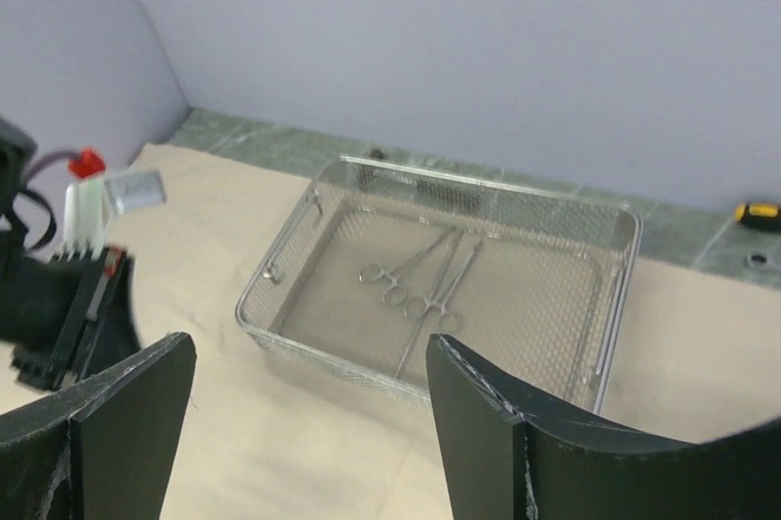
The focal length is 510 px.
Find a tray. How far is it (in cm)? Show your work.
Pixel: (538, 297)
Edges: (266, 254), (617, 323)
Span in the image = sqrt((617 - 266)^2 + (323 - 254)^2) = 358 px
Physical span: about 34.7 cm
Distance from the camera = focal length * physical span / span in the image = 510 * 34.7 / 358 = 49.4 cm
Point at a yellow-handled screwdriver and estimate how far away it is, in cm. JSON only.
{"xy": [767, 217], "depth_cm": 49.9}
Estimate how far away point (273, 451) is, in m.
0.509
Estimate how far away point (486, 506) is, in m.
0.094
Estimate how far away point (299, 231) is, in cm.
59.6
